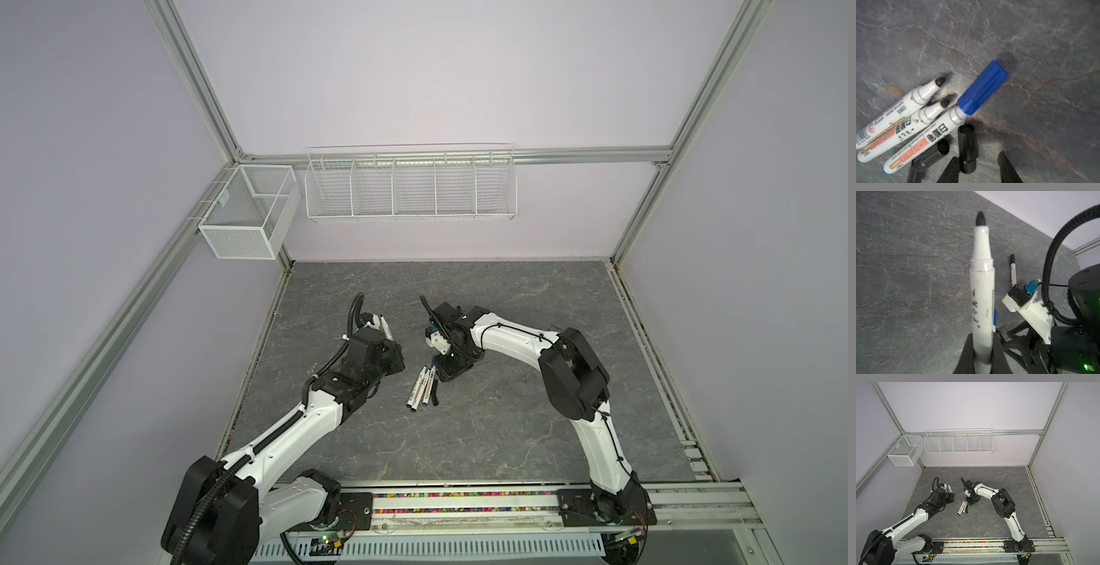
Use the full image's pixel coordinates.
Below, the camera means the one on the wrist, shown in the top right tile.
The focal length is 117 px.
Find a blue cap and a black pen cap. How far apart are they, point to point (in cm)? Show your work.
Blue cap: pixel (982, 88), depth ≈ 6.8 cm
Black pen cap: pixel (966, 147), depth ≈ 8.5 cm
Offset across the image ≈ 4.1 cm
Depth offset = 8.5 - 6.8 = 1.7 cm
Straight-line distance = sqrt(offset across the image^2 + depth offset^2) = sqrt(4.1^2 + 1.7^2) = 4.4 cm
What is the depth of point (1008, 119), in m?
0.084
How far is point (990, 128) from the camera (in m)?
0.089
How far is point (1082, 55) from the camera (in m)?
0.062
